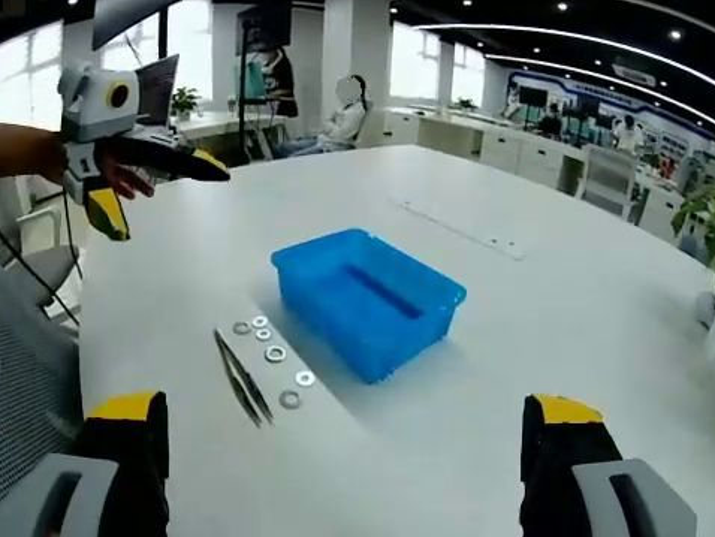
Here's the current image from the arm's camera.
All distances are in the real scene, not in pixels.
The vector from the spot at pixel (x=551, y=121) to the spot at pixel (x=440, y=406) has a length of 189 inches.
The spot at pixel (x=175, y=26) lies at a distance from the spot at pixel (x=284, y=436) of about 186 inches.
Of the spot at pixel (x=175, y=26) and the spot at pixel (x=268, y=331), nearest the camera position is the spot at pixel (x=268, y=331).
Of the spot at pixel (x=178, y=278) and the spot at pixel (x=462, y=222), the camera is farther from the spot at pixel (x=462, y=222).
